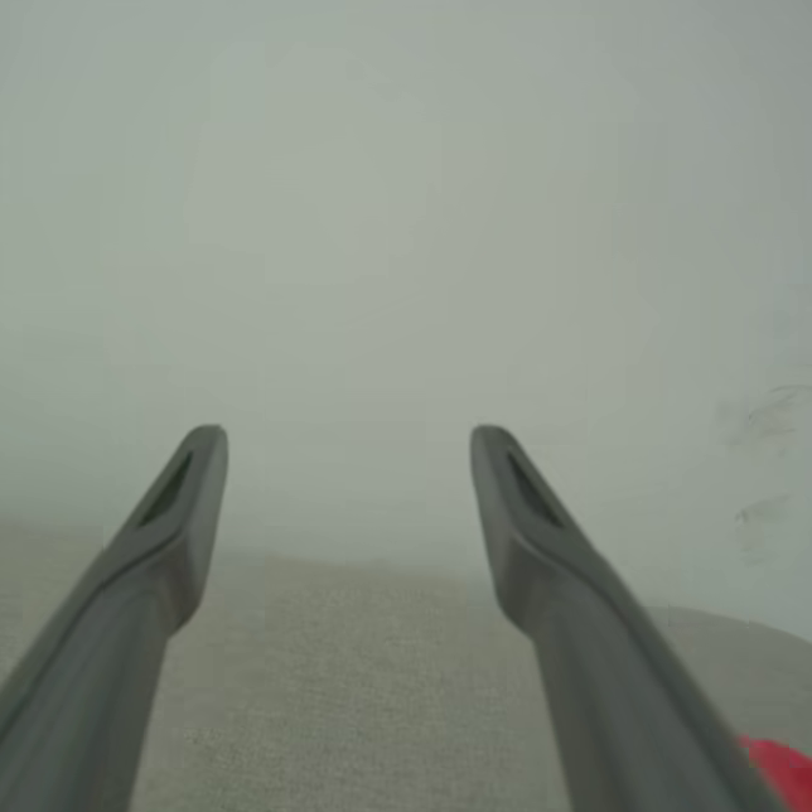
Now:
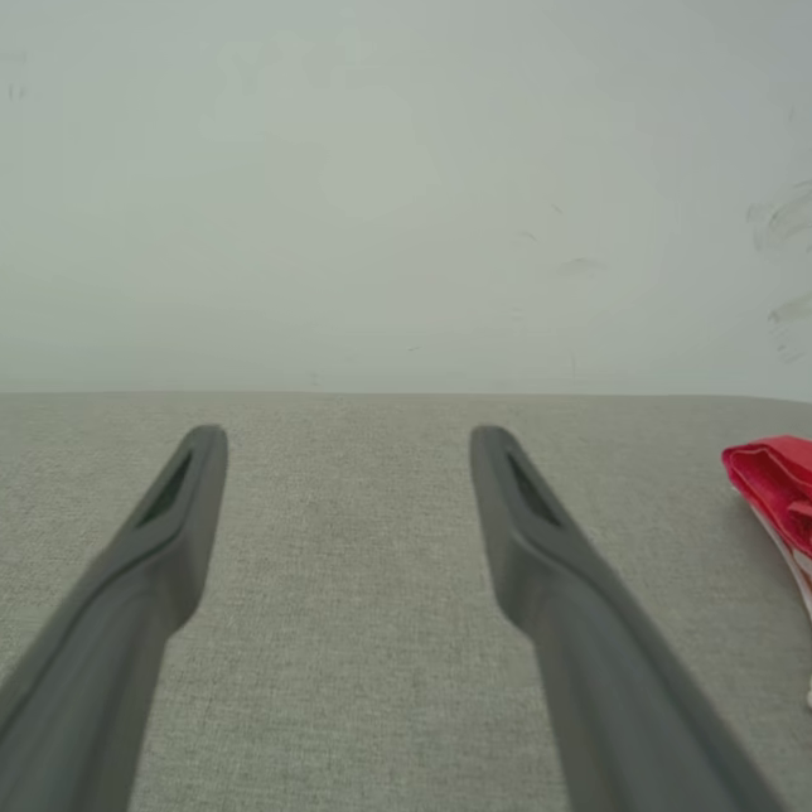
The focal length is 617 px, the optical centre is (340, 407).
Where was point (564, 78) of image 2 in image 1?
[548, 255]
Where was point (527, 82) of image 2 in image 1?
[511, 254]
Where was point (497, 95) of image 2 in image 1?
[479, 262]
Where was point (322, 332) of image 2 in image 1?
[271, 472]
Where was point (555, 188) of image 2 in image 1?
[530, 360]
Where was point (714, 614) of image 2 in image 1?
out of view
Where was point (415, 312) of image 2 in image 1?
[373, 464]
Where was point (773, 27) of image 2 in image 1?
[760, 234]
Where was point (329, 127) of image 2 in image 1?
[304, 269]
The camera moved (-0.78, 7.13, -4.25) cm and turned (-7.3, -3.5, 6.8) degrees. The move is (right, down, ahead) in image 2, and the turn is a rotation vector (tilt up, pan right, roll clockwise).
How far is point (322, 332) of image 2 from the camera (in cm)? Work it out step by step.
In image 1: (271, 472)
Lens distortion: small
With the camera's turn undone = (271, 472) rotated by (7.3, 3.5, -6.8) degrees = (313, 399)
Shift in y = 399 - 332 = 67 px
Pixels from centre = 399 - 407 = -8 px
Depth = (focal length * move down - pixels from centre * move ahead) / shift = (617 * 7.13 - (-8) * (-4.25)) / 67 = (4399.21 - 34) / 67 = 4365.21 / 67 = 65.2 cm
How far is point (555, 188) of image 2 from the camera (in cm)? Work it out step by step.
In image 1: (530, 360)
Lens distortion: small
With the camera's turn undone = (530, 360) rotated by (7.3, 3.5, -6.8) degrees = (564, 252)
Shift in y = 252 - 188 = 64 px
Pixels from centre = 252 - 407 = -155 px
Depth = (focal length * move down - pixels from centre * move ahead) / shift = (617 * 7.13 - (-155) * (-4.25)) / 64 = (4399.21 - 658.75) / 64 = 3740.46 / 64 = 58.4 cm
